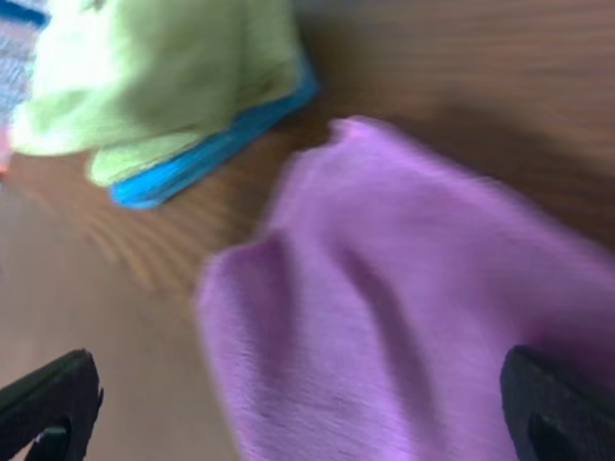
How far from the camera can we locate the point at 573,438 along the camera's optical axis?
69 millimetres

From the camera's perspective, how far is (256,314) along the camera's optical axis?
149 mm

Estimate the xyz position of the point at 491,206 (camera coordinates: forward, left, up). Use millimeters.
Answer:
(119, -52, 7)

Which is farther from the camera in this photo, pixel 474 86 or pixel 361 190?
pixel 474 86

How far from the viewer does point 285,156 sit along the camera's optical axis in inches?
8.81

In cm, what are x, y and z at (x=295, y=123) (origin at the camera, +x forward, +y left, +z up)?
(22.6, 0.7, 5.8)

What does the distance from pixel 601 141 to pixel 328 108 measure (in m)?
0.120

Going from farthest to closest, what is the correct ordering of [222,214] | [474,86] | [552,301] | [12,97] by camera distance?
[12,97]
[222,214]
[474,86]
[552,301]

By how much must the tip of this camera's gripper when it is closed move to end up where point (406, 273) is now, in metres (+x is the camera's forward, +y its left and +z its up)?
(0.033, -0.034, 0.021)

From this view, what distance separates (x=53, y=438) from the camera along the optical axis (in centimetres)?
8.5

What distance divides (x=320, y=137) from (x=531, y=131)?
9.6 centimetres

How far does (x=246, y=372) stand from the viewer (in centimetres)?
14.4

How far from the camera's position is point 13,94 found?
2.554ft

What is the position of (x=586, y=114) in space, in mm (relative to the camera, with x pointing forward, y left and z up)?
(139, -92, 38)

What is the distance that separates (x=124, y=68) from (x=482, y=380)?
20.8 cm

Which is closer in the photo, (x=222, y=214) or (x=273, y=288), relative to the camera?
(x=273, y=288)

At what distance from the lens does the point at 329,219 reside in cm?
14.6

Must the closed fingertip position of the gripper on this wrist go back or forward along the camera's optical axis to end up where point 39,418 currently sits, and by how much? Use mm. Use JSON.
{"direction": "back", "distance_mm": 18}

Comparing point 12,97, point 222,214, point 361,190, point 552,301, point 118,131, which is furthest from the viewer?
point 12,97

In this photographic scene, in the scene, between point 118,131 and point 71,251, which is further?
point 71,251

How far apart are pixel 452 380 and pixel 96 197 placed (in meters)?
0.347

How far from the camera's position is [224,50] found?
0.185 m

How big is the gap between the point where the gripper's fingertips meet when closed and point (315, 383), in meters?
0.045

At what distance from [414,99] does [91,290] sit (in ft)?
0.912

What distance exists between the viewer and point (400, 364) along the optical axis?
0.122 metres

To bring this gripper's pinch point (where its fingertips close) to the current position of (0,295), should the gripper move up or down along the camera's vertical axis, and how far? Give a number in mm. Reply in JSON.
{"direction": "down", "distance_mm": 39}

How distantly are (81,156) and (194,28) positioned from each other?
302mm
